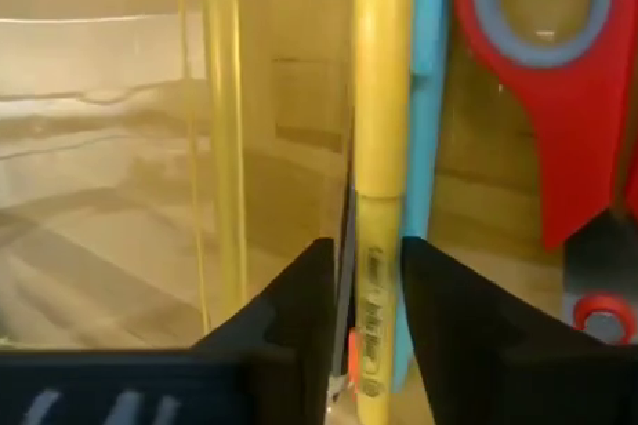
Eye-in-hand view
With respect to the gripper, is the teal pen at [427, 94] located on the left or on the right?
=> Going by the photo, right.
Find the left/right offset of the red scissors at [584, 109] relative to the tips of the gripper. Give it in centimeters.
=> It comes to 3.6 cm to the right.
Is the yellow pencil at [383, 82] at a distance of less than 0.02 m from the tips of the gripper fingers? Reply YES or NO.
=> NO
